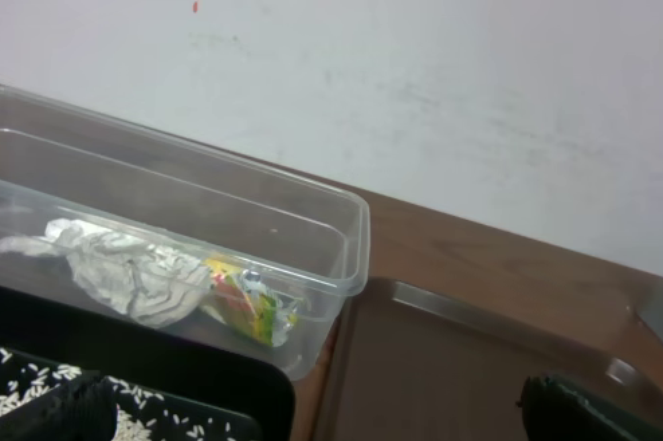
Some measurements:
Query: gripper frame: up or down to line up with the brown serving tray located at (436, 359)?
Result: down
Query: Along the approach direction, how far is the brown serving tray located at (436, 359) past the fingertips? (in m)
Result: ~0.213 m
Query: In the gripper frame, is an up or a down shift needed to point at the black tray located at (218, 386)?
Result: down
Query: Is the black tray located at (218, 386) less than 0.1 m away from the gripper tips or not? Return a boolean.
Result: false
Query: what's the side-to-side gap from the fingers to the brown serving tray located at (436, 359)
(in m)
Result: 0.099 m right
